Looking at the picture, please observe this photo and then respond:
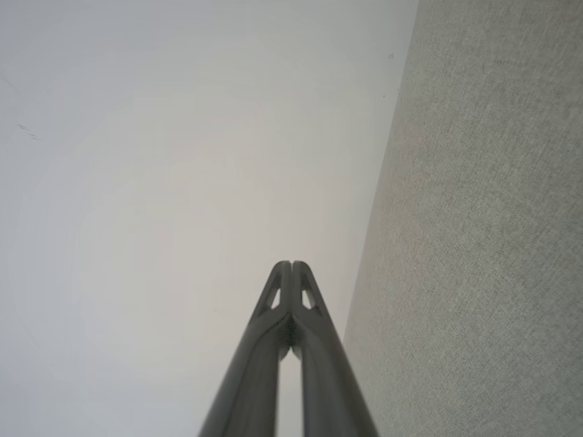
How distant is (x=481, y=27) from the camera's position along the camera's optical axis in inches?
7.26

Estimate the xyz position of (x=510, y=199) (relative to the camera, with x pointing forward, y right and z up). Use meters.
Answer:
(0.161, 0.118, 0.010)

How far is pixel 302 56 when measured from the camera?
502 millimetres

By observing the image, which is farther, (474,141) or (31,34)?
(31,34)

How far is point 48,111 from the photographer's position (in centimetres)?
47.7

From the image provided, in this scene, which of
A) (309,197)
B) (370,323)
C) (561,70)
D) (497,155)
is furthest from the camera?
(309,197)

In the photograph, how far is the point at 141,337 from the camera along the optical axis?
0.674 meters

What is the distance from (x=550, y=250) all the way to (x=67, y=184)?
658 mm

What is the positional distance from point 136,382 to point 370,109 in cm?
81.8

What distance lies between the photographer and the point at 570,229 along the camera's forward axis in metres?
0.127

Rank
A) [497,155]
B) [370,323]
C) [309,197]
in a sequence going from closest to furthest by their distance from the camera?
[497,155] → [370,323] → [309,197]

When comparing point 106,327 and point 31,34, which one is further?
point 106,327

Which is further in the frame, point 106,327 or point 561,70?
point 106,327

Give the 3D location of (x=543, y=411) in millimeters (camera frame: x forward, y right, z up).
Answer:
(140, 122, -94)

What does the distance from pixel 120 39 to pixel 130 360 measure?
26.41 inches

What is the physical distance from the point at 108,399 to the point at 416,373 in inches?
31.78

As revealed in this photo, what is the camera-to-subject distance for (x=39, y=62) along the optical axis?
0.447 meters

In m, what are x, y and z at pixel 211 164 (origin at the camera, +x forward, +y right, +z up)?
(0.534, -0.144, 0.097)

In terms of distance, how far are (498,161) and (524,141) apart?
0.062 feet

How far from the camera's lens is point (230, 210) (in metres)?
0.570

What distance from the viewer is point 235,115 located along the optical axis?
0.512 m

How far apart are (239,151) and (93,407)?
2.481 feet

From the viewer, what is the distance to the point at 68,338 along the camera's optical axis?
0.649 meters
